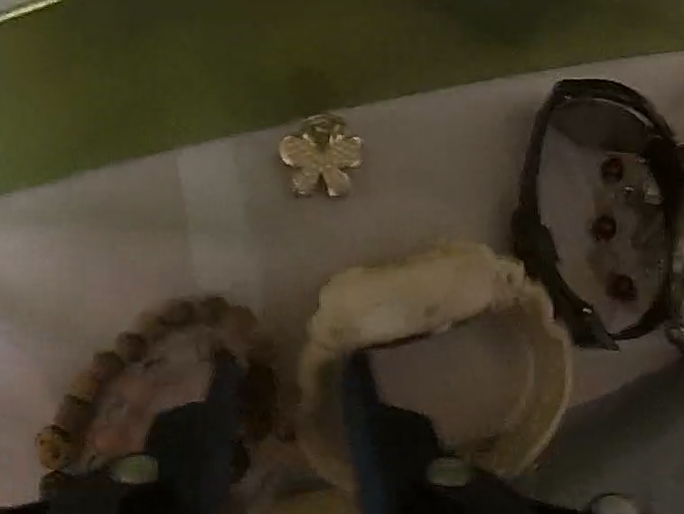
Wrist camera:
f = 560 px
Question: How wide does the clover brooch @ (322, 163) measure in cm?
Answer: 2.1

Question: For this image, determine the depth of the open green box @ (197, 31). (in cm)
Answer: 10.0

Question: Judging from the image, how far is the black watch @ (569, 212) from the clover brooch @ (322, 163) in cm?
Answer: 7.5

